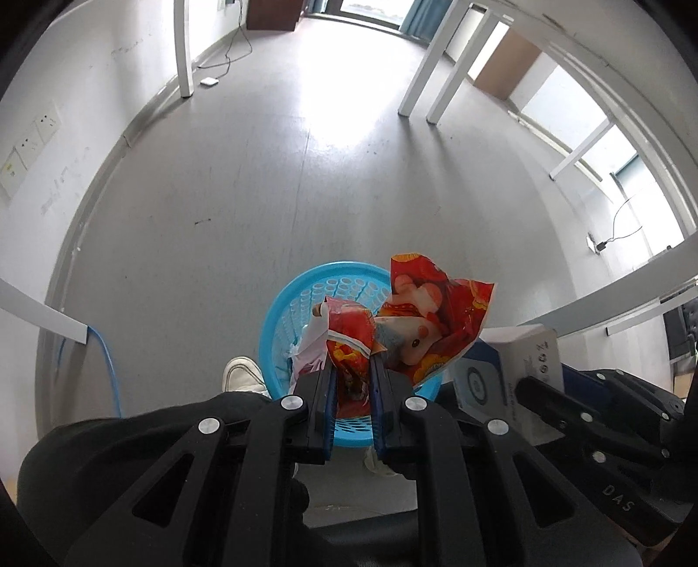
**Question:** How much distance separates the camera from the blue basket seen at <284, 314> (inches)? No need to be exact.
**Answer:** approx. 15 inches

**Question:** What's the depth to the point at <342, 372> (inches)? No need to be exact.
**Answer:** approx. 4 inches

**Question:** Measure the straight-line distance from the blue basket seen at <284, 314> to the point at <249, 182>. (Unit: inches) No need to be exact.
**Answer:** approx. 21 inches

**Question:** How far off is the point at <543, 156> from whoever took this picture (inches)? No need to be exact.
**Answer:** approx. 58 inches

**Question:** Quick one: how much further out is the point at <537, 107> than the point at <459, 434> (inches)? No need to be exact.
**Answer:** approx. 56 inches

